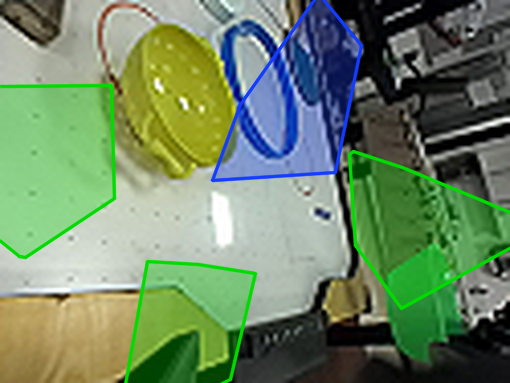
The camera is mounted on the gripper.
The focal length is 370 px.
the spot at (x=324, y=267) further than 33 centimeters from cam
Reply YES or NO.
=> YES.
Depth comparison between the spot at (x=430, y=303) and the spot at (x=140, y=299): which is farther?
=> The spot at (x=430, y=303), it's more distant.
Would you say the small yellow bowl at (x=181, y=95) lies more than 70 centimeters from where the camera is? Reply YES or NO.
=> NO.
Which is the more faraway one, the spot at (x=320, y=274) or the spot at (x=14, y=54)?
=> The spot at (x=320, y=274) is the farther one.
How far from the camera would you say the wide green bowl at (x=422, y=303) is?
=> 54.9 centimeters or so.
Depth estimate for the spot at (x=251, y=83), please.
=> Roughly 54.9 centimeters.
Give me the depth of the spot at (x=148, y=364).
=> It's about 8.9 centimeters away.
